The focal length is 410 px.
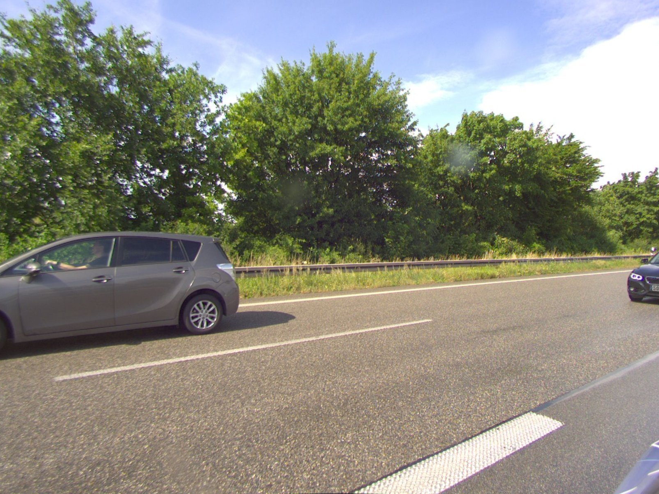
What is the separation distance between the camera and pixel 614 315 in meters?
8.24

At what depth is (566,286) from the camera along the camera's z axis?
13.7 meters

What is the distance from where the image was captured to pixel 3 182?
1213 cm

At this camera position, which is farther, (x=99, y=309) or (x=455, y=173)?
(x=455, y=173)

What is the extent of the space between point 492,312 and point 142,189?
11.5 meters

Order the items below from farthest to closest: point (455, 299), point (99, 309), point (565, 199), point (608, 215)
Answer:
point (608, 215)
point (565, 199)
point (455, 299)
point (99, 309)

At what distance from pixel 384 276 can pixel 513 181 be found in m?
18.2

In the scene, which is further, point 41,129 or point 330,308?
point 41,129

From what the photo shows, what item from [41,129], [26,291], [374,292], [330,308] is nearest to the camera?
[26,291]

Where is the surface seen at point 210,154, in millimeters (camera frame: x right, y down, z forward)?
(-4377, -3278, 15145)

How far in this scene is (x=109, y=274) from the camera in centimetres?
582

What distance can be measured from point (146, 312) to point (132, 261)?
779 millimetres

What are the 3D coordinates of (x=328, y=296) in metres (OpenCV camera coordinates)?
(-0.03, 1.29, 11.12)

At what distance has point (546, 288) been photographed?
13148mm

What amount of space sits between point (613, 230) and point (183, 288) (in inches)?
1607

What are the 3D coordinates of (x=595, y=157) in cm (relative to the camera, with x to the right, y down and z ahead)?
(1878, -608, 2844)

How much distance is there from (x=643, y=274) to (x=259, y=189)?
1391 centimetres

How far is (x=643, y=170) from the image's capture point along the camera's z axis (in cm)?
4272

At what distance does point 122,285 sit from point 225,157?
9.67m

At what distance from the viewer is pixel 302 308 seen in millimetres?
8994

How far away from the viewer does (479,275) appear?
17.3m

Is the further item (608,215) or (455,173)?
(608,215)

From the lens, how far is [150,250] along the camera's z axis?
20.7ft
